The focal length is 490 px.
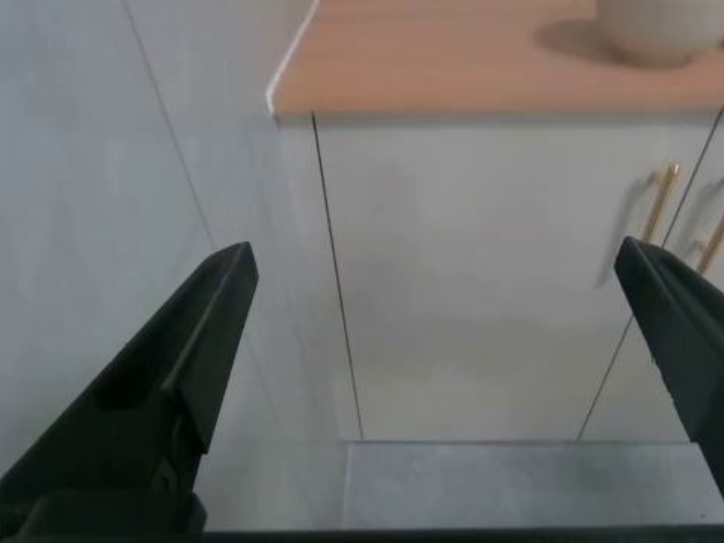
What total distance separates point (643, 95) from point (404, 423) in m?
0.639

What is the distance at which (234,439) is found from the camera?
0.393 metres

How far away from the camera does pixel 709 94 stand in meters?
0.380

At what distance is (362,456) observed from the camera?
0.933m

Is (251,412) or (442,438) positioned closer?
(251,412)

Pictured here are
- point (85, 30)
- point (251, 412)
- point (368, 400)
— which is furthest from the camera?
point (368, 400)

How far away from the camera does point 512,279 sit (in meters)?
0.565

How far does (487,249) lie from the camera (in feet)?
1.754

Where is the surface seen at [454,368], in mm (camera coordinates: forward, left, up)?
(725, -139, -146)

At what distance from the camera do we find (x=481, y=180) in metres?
0.465

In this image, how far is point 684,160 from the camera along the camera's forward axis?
0.424 m

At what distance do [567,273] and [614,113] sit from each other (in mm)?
197

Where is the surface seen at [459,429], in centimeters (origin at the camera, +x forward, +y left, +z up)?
(86.9, -17.5, -28.4)

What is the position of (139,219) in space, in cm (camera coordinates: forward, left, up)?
(25.3, 10.9, 2.6)

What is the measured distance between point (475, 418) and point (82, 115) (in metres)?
0.764

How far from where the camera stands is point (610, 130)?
0.410 meters

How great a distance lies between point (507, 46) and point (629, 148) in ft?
0.517

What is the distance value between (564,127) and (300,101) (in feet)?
0.759

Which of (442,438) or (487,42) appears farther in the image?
(442,438)

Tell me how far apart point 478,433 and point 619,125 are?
2.046 feet

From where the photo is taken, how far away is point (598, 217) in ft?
1.561

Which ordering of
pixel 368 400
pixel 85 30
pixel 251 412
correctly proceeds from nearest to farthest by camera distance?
pixel 85 30
pixel 251 412
pixel 368 400

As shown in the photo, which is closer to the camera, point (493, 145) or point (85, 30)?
point (85, 30)
